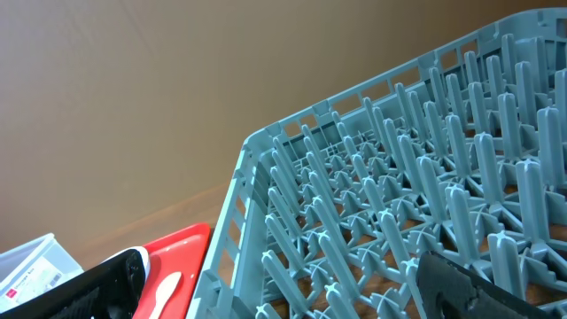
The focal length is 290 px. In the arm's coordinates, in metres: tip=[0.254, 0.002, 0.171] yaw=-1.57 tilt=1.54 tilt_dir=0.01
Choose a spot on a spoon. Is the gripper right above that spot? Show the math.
Spoon: at (164, 288)
Going straight down, the gripper lands: below the image
Error right in the image ≈ -0.278 m
Error up in the image ≈ 0.222 m
Image right, in the arm's axes = (cos(yaw), sin(yaw)) = (cos(-1.57), sin(-1.57)) = (0.001, -1.000)
Image up, in the arm's axes = (-sin(yaw), cos(yaw)) = (1.000, 0.001)
Move = error right · image right + error up · image up = -0.278 · (0.001, -1.000) + 0.222 · (1.000, 0.001) = (0.222, 0.278) m
Goal = tip + move = (0.254, 0.002) + (0.222, 0.278) = (0.476, 0.280) m
Distance to move = √(0.222² + 0.278²) = 0.356 m
Lined up (within 0.02 m)? 0.356 ≥ 0.02, so no
